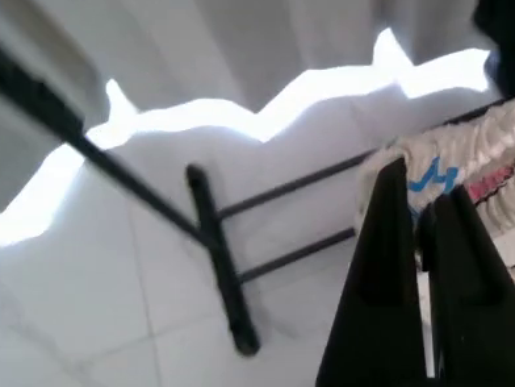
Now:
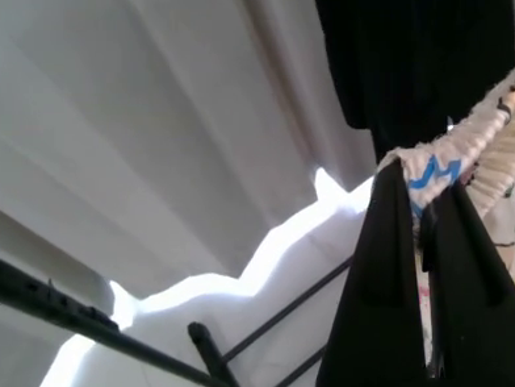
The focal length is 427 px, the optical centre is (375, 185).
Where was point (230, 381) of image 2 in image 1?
[221, 240]
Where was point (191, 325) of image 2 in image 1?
[190, 166]
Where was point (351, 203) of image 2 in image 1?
[414, 82]
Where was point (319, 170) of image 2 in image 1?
[386, 32]
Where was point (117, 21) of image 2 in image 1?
out of view
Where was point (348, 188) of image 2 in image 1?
[416, 61]
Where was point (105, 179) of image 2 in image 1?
out of view
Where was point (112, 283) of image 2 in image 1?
[110, 83]
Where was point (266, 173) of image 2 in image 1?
[323, 3]
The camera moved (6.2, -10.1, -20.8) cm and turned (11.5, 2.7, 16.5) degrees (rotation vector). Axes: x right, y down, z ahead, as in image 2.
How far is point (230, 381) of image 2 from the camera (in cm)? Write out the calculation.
Match in image 1: (221, 240)
Lens distortion: small
With the camera's turn undone = (221, 240) rotated by (-11.5, -2.7, -16.5) degrees = (225, 380)
Shift in x = 225 - 230 = -5 px, too small to triangulate
Depth by eye ~ 97.6 cm
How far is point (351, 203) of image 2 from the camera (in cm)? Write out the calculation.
Match in image 1: (414, 82)
Lens distortion: small
With the camera's turn undone = (414, 82) rotated by (-11.5, -2.7, -16.5) degrees = (375, 165)
Shift in y = 165 - 203 = -38 px
Pixels from centre = 165 - 185 = -20 px
Depth = (focal length * move down - pixels from centre * move ahead) / shift = (427 * (-10.1) - (-20) * (-20.8)) / (-38) = (-4312.7 - 416) / (-38) = -4728.7 / (-38) = 124.4 cm
